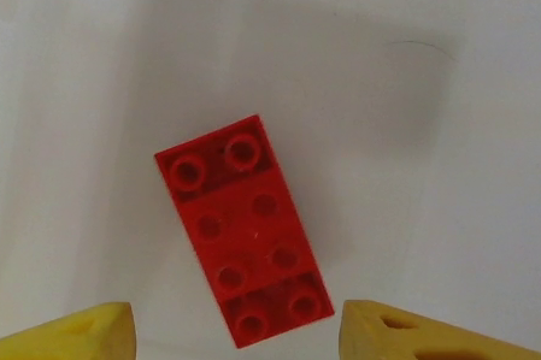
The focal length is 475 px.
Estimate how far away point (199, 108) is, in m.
0.150
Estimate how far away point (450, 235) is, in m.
0.155
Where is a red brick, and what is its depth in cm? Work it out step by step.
Pixel: (246, 229)
Opposite edges: (206, 135), (284, 331)
Span in the image = √((284 − 206)² + (331 − 135)²) = 211 px
Physical span ≈ 6.1 cm
Distance from the camera = focal length × physical span / span in the image = 475 × 6.1 / 211 = 13.7 cm
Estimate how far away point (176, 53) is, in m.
0.149
